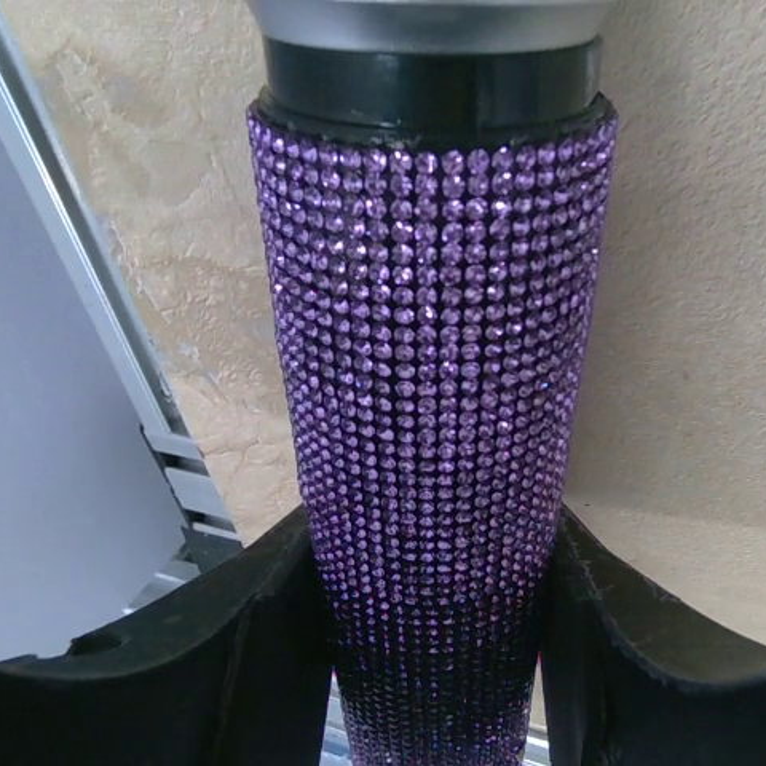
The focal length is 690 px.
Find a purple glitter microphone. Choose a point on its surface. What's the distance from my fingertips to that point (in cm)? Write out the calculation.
Where the fingertips would meet: at (439, 501), depth ~ 14.8 cm
Purple glitter microphone: at (434, 120), depth ~ 6.5 cm
Forward = object depth - fingertip depth = 6.5 - 14.8 = -8.3 cm
Right of the fingertips ~ 0.4 cm
Down from the fingertips ~ -5.0 cm
Distance = sqrt(forward**2 + right**2 + down**2) = sqrt((-8.3)**2 + 0.4**2 + (-5.0)**2) = 9.7 cm
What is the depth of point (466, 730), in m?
0.103
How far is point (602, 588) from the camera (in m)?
0.087
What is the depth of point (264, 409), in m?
0.170
